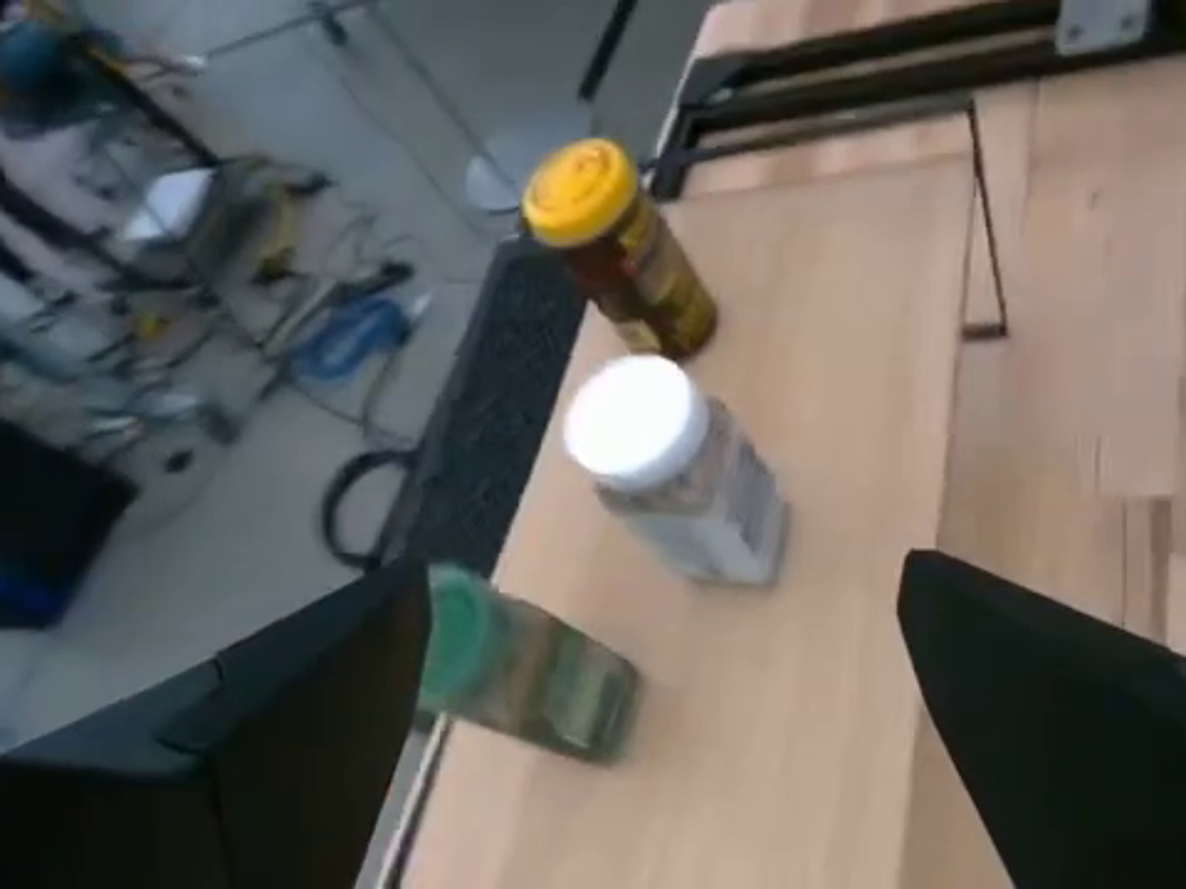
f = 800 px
Prompt: If the photo is trimmed a little at a time from the top, which of the white-lidded jar located at [656, 440] or the green lid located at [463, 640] gets cut off first?
Response: The white-lidded jar.

Prompt: Taking image rows numbered from the bottom, is the row of the white-lidded jar located at [656, 440] minus the row of the green-lidded jar located at [525, 677] positive or negative?
Response: Positive.

Prompt: If I drag the white-lidded jar located at [656, 440] straight toward the green lid, which way does it move in the image, right or left?
Response: Left.

Prompt: Scanning the image like a line of Arabic text, which would you come to first, the green lid or the white-lidded jar located at [656, 440]?
Response: The white-lidded jar.

